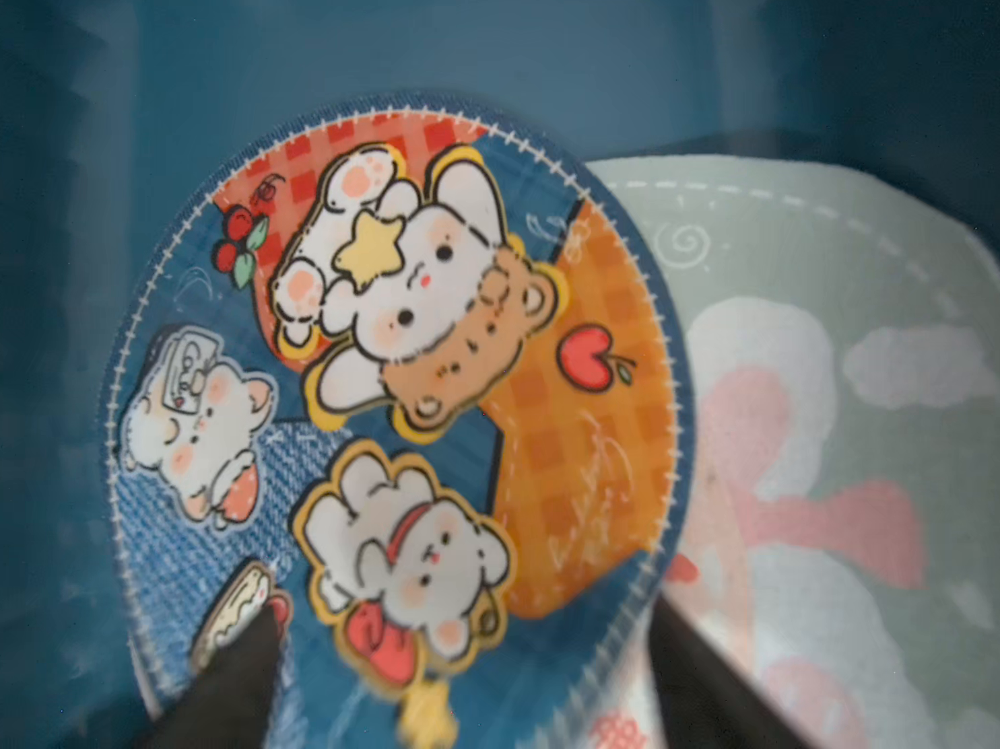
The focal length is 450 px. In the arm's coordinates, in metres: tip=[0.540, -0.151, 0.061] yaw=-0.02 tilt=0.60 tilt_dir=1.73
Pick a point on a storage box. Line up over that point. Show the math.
Storage box: at (461, 26)
Where the gripper would land: (478, 575)
Offset right in the image ≈ -0.005 m
Offset up in the image ≈ 0.154 m
Image right, in the arm's axes = (cos(yaw), sin(yaw)) = (cos(-0.02), sin(-0.02)) = (1.000, -0.020)
Image up, in the arm's axes = (-sin(yaw), cos(yaw)) = (0.020, 1.000)
Move = offset right · image right + offset up · image up = -0.005 · (1.000, -0.020) + 0.154 · (0.020, 1.000) = (-0.002, 0.154) m
Target = tip + move = (0.540, -0.151) + (-0.002, 0.154) = (0.538, 0.003) m
Length of the move = √((-0.002)² + 0.154²) = 0.154 m
Lined up already (within 0.02 m)? 0.154 ≥ 0.02, so no
